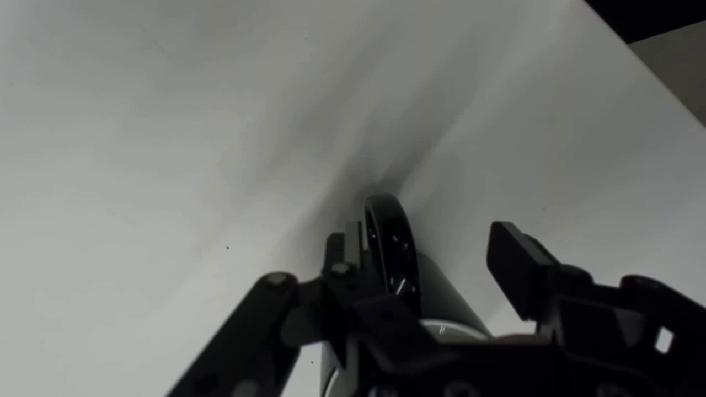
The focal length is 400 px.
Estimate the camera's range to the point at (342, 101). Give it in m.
Approximately 0.237 meters.

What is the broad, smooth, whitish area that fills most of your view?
It is a flat pale surface, probably a tabletop.

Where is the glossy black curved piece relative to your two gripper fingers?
between them, closer to the left one

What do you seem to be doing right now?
I seem to be grasping or handling a rounded object on a pale surface.

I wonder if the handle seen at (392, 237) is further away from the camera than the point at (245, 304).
Yes.

